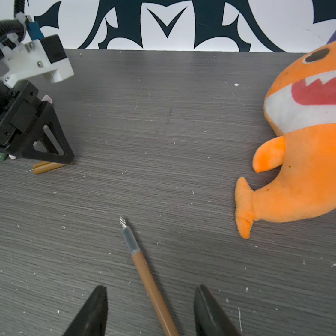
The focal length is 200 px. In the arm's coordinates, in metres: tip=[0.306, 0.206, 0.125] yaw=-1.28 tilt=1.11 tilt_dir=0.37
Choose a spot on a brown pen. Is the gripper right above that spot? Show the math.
Brown pen: at (144, 271)
Where the gripper would land: (168, 315)
Error right in the image ≈ -0.021 m
Error up in the image ≈ 0.034 m
Image right, in the arm's axes = (cos(yaw), sin(yaw)) = (cos(-1.28), sin(-1.28)) = (0.287, -0.958)
Image up, in the arm's axes = (-sin(yaw), cos(yaw)) = (0.958, 0.287)
Move = error right × image right + error up × image up = -0.021 × (0.287, -0.958) + 0.034 × (0.958, 0.287) = (0.027, 0.030) m
New position = tip + move = (0.306, 0.206) + (0.027, 0.030) = (0.333, 0.236) m
Length of the move = √(0.027² + 0.030²) = 0.040 m
Lined up (within 0.02 m)? 0.040 ≥ 0.02, so no
